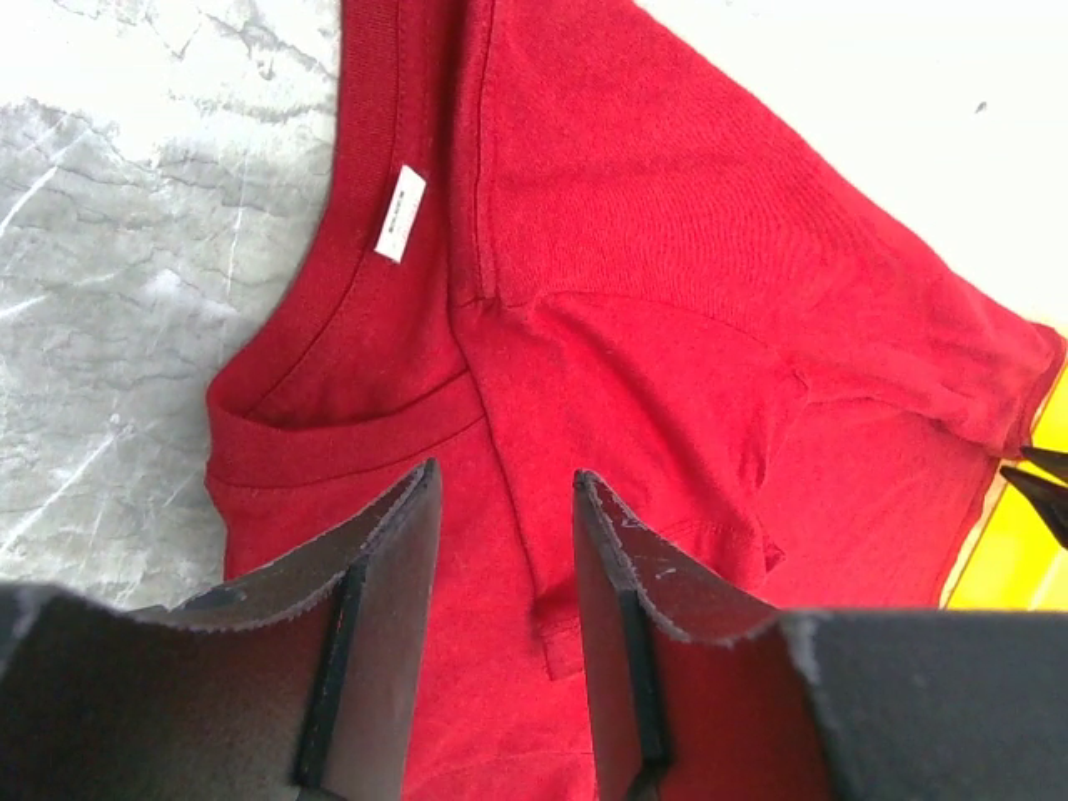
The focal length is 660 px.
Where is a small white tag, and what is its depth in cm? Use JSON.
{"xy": [409, 187], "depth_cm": 19.6}
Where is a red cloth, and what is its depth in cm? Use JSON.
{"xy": [639, 292], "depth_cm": 26.1}
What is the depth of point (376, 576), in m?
0.089
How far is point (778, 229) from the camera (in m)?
0.305
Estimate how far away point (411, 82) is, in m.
0.193
